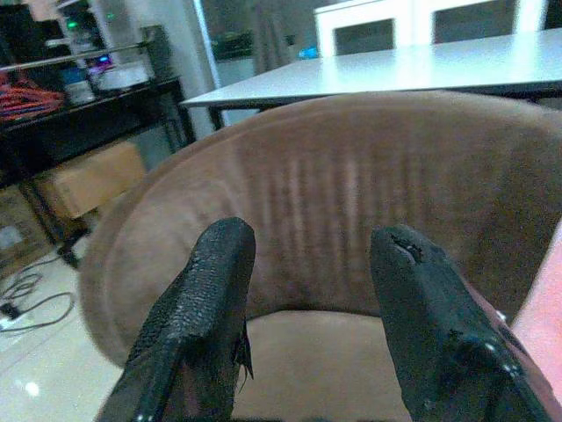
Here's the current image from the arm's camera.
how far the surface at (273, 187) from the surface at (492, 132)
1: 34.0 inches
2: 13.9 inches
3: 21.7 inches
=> 2
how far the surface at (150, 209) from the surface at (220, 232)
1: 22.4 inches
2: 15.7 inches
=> 1
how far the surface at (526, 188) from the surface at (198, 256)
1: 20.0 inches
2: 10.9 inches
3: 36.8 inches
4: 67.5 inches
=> 1
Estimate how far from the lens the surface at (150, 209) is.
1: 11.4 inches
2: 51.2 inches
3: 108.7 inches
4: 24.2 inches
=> 4
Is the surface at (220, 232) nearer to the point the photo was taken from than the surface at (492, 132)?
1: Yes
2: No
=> 1
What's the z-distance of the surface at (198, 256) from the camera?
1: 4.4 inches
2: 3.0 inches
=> 2
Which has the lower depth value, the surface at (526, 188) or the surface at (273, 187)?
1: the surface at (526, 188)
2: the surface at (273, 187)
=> 1
